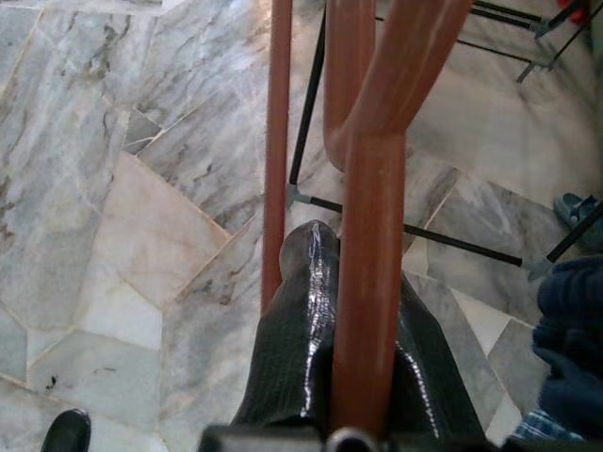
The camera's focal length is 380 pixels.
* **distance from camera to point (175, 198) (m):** 0.823
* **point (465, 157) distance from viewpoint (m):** 0.935
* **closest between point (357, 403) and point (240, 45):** point (357, 403)
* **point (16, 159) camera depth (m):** 0.830
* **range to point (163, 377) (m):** 0.682
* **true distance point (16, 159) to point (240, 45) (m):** 0.598
